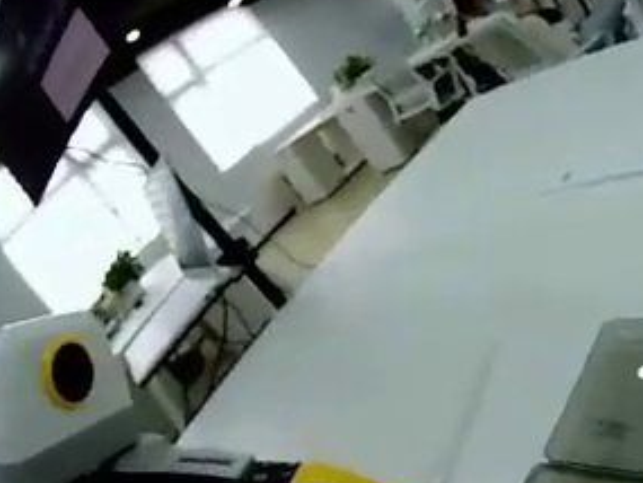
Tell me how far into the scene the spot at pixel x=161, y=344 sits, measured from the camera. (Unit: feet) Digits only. 2.7
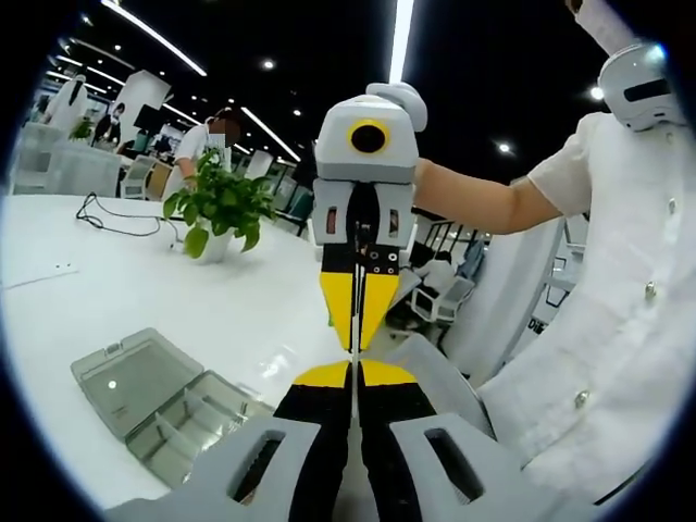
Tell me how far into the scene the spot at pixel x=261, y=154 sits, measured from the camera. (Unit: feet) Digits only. 15.8
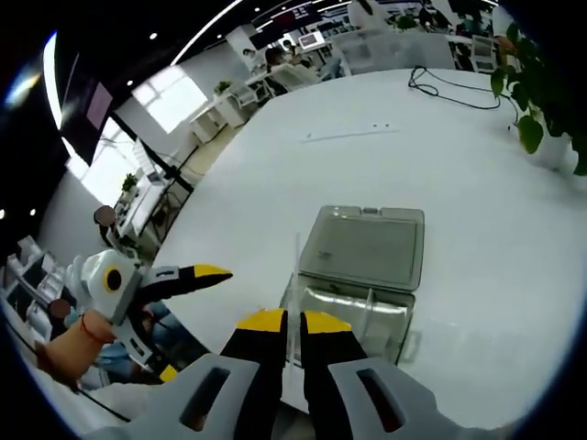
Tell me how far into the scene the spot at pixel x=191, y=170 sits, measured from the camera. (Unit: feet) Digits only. 11.6
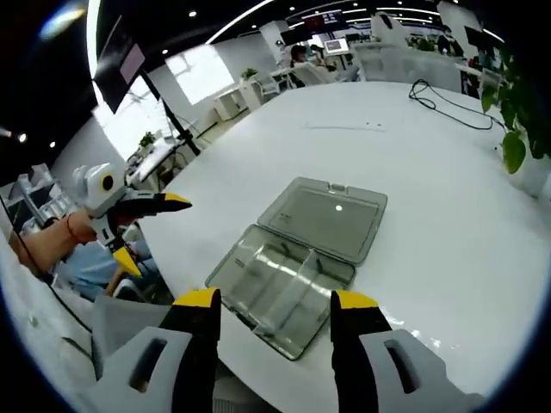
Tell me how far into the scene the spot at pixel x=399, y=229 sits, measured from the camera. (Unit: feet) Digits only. 0.7
